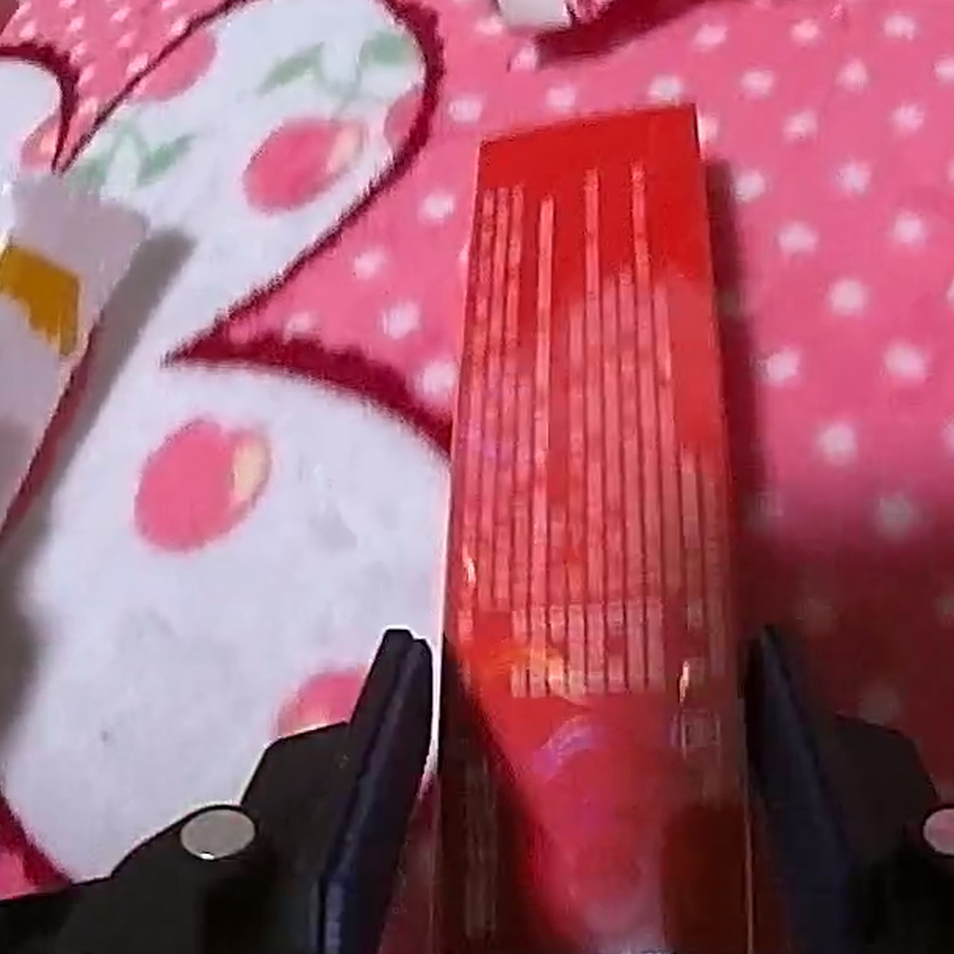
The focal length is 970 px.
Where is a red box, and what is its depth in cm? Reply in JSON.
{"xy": [592, 451], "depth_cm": 13.0}
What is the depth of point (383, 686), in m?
0.106
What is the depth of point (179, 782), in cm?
14.9
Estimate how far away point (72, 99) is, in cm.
25.5
